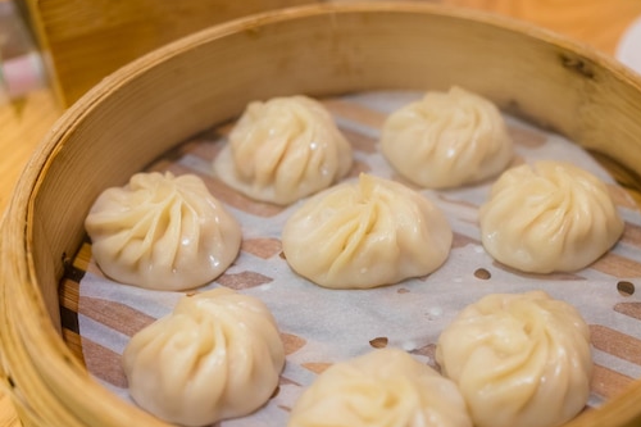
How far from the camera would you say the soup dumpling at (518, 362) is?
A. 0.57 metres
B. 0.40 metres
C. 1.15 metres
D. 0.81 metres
B.
